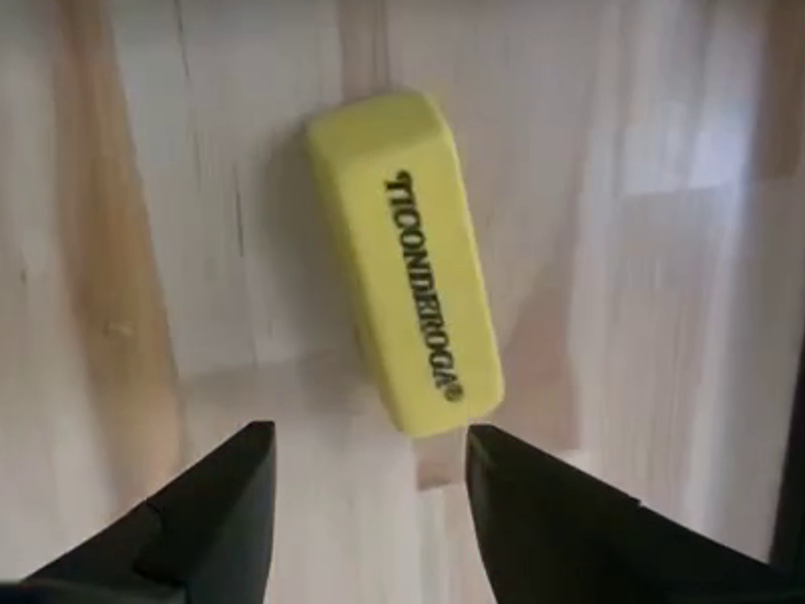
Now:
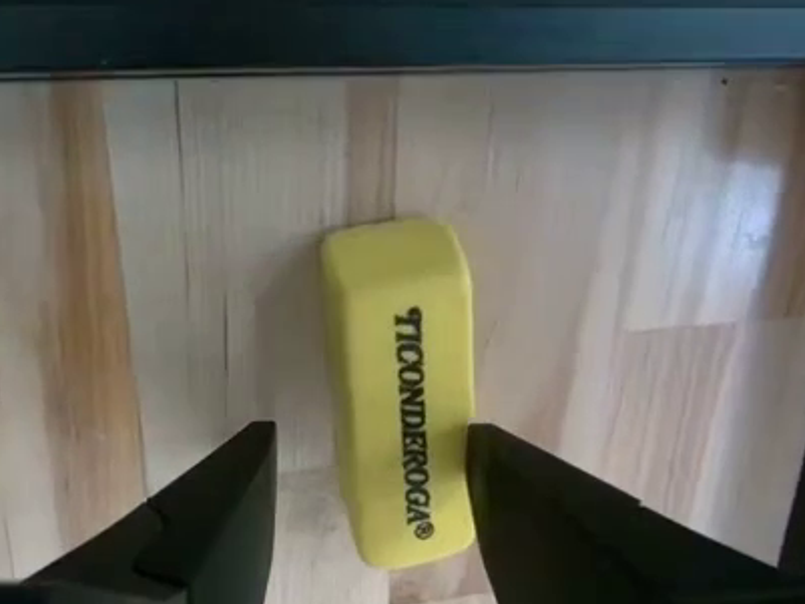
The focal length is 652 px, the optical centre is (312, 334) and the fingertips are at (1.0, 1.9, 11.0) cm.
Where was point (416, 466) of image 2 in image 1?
[433, 329]
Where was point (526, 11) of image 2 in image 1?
out of view
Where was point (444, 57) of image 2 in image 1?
out of view
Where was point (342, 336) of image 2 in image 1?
[342, 216]
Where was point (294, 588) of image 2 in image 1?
[323, 473]
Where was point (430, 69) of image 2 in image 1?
out of view
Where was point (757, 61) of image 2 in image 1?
out of view
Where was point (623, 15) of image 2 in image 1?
out of view
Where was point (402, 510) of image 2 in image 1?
[428, 375]
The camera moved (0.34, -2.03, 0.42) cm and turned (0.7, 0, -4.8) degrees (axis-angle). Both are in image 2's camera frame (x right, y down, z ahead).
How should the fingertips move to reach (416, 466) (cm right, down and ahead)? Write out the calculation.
Same point in image 1: (433, 329)
Lens distortion: small
Corrected for the turn = (433, 329) rotated by (-0.7, 0, 4.8) degrees = (433, 347)
Disparity in y = 347 - 466 = -119 px
Pixels from centre = 347 - 334 = 13 px
Depth = (focal length · move down - pixels from centre · move ahead) / disparity = (652 · (-2.03) - 13 · 0.42) / (-119) = (-1323.56 - 5.46) / (-119) = -1329.02 / (-119) = 11.2 cm
Right of the camera = (x - centre x) · depth / focal length = (416 - 312) · 11.2 / 652 = 1.8 cm
Down from the camera = (y - centre y) · depth / focal length = (466 - 334) · 11.2 / 652 = 2.3 cm
Offset = (right, down, depth) - fingertips = (1.8, 2.3, 11.2) - (1.0, 1.9, 11.0) = (0.8, 0.4, 0.2) cm
Between the fingers? yes
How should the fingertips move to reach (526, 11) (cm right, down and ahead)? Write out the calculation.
Same point in image 1: out of view, so can't triangulate
Depth by eye ≈ 9.1 cm
Right of the camera = (x - centre x) · depth / focal length = (526 - 312) · 9.1 / 652 = 3.0 cm
Down from the camera = (y - centre y) · depth / focal length = (11 - 334) · 9.1 / 652 = -4.5 cm
Offset = (right, down, depth) - fingertips = (3.0, -4.5, 9.1) - (1.0, 1.9, 11.0) = (2.0, -6.4, -1.9) cm
Between the fingers? no
